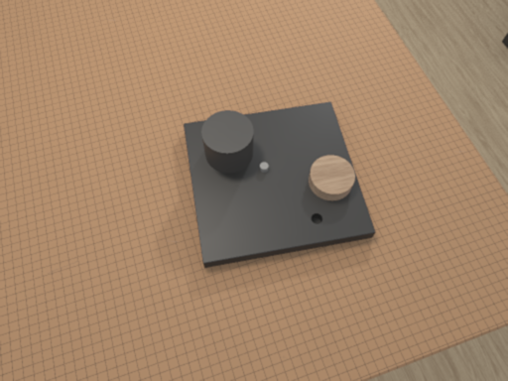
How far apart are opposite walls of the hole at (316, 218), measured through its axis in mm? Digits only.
11

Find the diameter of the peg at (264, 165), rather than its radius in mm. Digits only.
9

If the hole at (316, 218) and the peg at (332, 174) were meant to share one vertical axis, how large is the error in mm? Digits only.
45

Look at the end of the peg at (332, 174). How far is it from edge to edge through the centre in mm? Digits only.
44

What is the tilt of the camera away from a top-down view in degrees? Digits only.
27

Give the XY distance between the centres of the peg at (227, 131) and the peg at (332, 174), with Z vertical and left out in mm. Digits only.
109

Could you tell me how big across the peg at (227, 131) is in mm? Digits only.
51

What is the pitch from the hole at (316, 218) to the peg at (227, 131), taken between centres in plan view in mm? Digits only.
115

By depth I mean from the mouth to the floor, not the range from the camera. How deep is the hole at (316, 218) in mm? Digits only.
11

